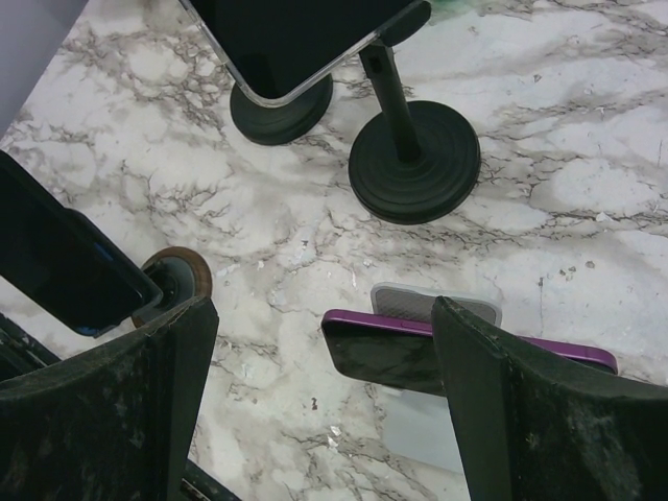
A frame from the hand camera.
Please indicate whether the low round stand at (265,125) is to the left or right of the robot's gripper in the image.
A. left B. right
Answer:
A
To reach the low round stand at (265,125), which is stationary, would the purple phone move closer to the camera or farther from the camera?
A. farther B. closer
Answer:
A
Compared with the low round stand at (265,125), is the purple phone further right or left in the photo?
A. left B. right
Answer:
B
